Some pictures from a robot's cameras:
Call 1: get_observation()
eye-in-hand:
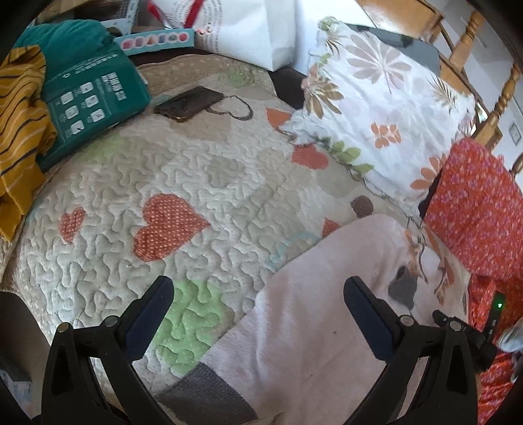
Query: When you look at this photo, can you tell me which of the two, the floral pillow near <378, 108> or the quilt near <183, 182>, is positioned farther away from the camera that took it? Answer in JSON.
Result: {"answer": "floral pillow"}
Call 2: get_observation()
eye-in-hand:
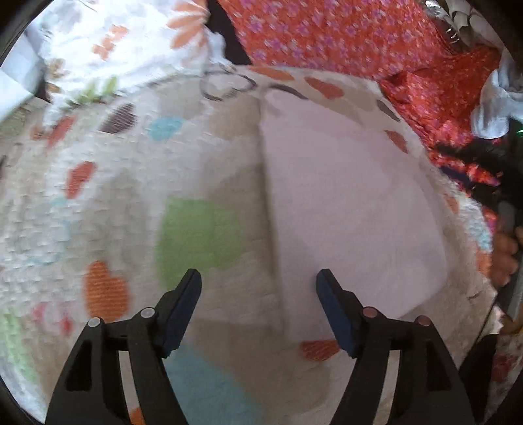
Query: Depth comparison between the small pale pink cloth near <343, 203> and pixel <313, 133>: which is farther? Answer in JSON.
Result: {"answer": "pixel <313, 133>"}
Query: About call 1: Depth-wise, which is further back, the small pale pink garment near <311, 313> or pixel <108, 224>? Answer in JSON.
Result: {"answer": "small pale pink garment near <311, 313>"}
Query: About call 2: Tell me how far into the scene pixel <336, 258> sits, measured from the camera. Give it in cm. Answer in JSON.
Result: {"answer_cm": 16.5}
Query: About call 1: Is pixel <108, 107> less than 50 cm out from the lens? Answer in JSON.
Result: {"answer": true}
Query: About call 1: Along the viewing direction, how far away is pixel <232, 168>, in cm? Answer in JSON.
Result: {"answer_cm": 30.8}
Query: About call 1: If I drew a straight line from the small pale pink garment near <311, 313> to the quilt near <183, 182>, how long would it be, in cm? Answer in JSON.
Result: {"answer_cm": 24.1}
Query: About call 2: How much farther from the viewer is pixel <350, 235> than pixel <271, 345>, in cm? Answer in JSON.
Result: {"answer_cm": 4.2}
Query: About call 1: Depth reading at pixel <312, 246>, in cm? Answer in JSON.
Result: {"answer_cm": 29.0}
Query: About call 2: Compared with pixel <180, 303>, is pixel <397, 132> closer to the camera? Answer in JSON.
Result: {"answer": false}
